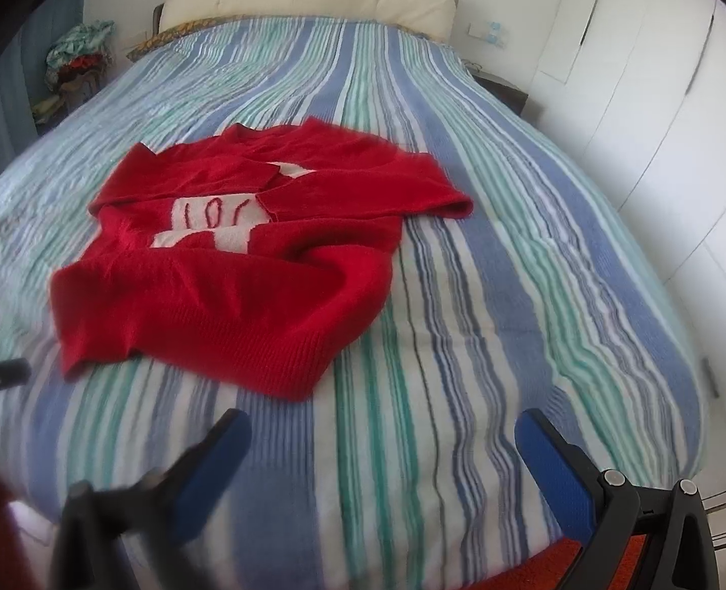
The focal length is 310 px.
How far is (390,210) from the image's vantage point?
1.036 ft

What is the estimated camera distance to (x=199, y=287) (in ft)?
0.704

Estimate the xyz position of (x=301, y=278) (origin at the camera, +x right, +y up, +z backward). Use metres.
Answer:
(-0.047, 0.013, -0.236)

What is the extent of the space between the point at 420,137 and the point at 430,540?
51.7 centimetres

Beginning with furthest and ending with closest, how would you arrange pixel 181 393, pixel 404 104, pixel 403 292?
pixel 404 104 > pixel 403 292 > pixel 181 393

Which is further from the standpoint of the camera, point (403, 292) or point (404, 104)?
point (404, 104)

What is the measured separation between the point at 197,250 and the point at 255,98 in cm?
53.3

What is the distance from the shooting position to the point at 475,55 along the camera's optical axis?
139.3 cm

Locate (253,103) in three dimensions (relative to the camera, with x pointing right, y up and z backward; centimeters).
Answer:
(-23.0, 39.6, -52.7)

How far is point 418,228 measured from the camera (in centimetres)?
31.0

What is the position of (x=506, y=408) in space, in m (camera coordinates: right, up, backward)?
(0.101, -0.079, -0.193)

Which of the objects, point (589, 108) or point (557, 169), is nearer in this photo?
point (557, 169)

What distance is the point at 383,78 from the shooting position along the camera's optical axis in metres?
0.806

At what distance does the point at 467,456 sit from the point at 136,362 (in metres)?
0.244

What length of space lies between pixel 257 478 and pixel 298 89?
0.779m

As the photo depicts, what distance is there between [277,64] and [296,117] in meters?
0.737

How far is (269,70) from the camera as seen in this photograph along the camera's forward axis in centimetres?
84.8

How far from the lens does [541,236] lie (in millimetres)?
333

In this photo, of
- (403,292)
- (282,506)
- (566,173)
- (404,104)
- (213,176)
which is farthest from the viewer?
(404,104)

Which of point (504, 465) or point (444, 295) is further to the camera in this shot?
point (444, 295)

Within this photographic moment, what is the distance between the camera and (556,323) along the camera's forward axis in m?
0.257

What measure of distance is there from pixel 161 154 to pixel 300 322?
38.2 centimetres

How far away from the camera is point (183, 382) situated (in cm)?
18.4
